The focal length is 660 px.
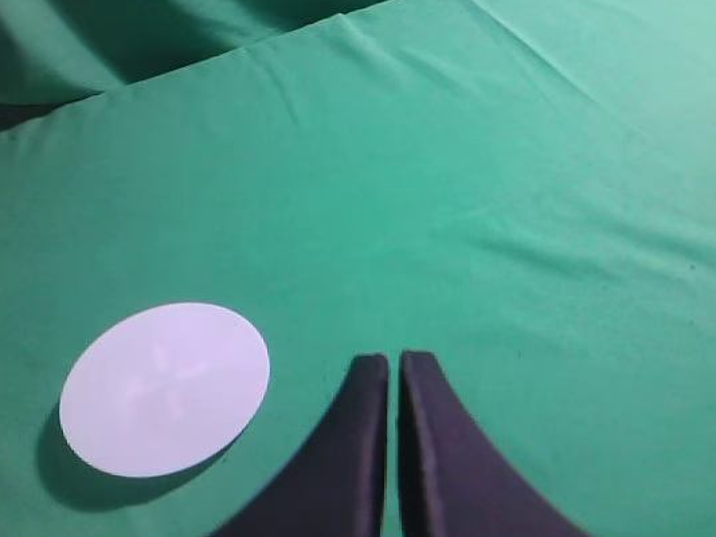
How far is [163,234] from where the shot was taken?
508mm

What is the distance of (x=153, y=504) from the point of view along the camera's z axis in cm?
35.4

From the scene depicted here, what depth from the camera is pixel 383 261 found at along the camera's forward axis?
44.3 cm

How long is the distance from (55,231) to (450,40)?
1.288 ft

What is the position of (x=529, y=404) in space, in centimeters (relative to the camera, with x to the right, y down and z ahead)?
(9.0, 7.1, 34.9)

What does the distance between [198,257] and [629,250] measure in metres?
0.293

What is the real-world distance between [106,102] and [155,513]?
1.506 feet

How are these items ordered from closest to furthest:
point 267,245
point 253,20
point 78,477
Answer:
1. point 78,477
2. point 267,245
3. point 253,20

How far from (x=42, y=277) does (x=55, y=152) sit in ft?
0.573

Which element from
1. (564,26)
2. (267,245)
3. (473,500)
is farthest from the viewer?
(564,26)

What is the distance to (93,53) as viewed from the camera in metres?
0.683

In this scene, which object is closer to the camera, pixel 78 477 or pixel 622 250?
pixel 78 477

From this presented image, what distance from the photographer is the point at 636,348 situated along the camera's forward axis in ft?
1.177

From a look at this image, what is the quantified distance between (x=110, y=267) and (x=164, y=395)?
0.141 metres

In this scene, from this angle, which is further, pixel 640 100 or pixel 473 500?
pixel 640 100

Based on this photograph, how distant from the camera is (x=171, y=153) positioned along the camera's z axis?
23.00 inches

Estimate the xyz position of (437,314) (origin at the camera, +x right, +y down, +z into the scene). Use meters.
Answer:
(0.048, 0.028, 0.402)

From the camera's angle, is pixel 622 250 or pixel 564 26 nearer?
pixel 622 250

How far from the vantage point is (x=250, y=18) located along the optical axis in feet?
2.345

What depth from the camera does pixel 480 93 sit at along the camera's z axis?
1.829ft

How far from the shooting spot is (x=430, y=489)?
0.077 metres

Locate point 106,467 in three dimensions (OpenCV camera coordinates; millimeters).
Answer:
(-132, 104, 363)

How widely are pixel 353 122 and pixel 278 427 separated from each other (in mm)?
291
